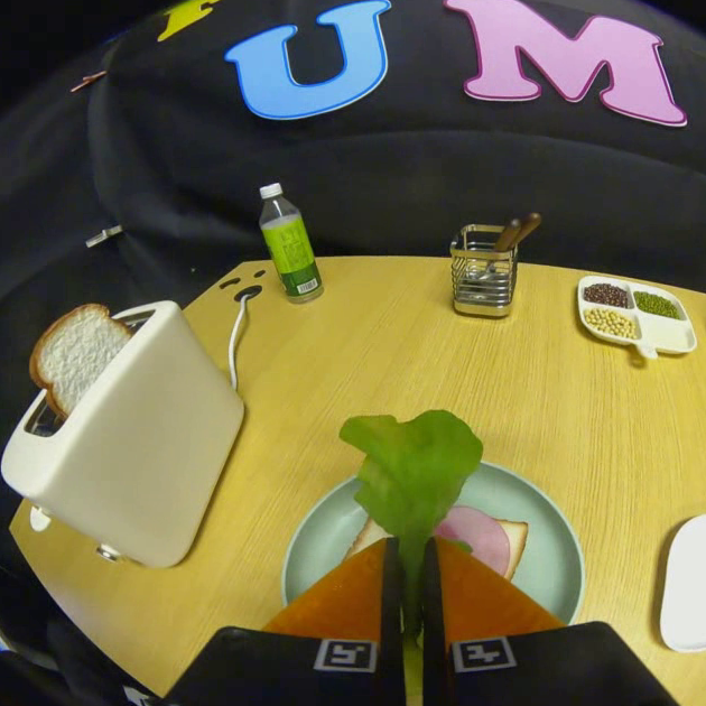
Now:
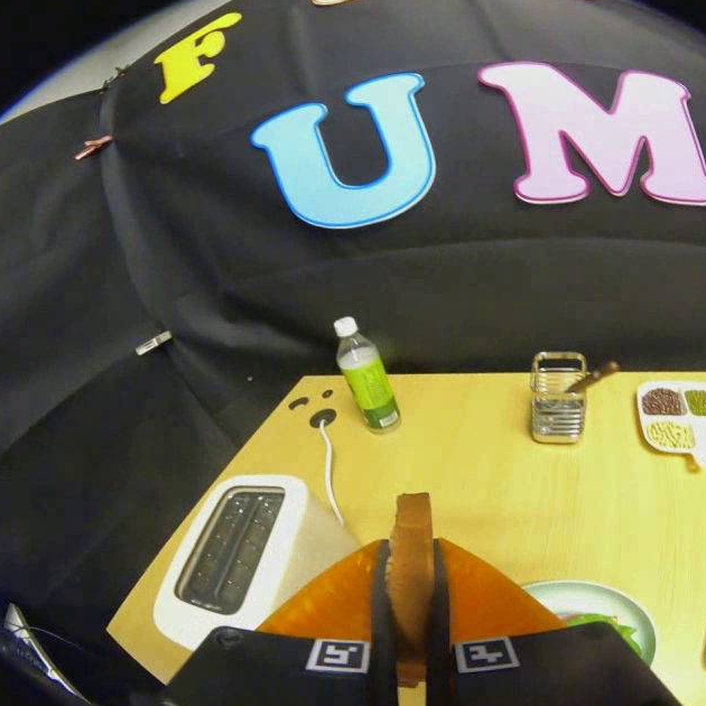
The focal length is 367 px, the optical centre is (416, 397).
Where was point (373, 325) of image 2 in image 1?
[310, 207]
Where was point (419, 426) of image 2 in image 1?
[339, 296]
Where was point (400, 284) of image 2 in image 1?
[341, 169]
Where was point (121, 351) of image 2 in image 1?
[72, 244]
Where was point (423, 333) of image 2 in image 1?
[359, 216]
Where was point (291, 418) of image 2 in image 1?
[219, 295]
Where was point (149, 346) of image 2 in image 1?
[99, 239]
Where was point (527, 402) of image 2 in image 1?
[452, 275]
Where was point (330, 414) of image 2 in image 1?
[256, 289]
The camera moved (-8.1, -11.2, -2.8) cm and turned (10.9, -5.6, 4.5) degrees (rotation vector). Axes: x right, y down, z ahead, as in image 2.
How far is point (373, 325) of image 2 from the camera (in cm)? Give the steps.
In image 1: (310, 207)
Lens distortion: too large to triangulate
Estimated depth ≈ 73.3 cm
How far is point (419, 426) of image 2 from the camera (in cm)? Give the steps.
In image 1: (339, 296)
Lens distortion: too large to triangulate
Estimated depth ≈ 61.8 cm
